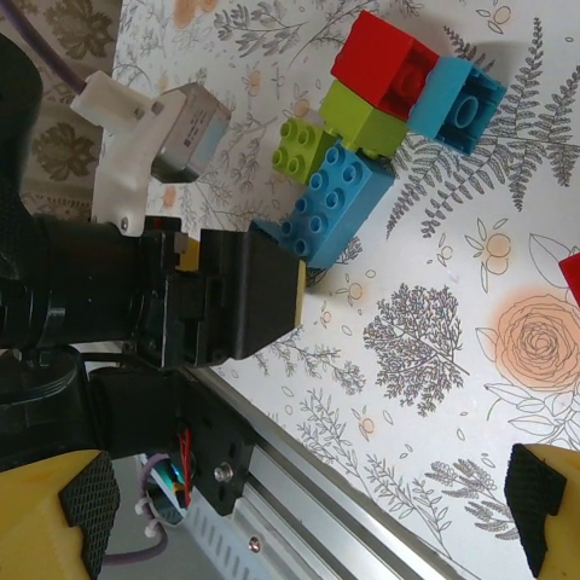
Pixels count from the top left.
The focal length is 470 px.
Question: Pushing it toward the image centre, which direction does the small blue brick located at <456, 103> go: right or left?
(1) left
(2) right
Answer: (1)

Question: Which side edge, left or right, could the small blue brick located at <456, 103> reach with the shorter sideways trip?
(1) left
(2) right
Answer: (2)

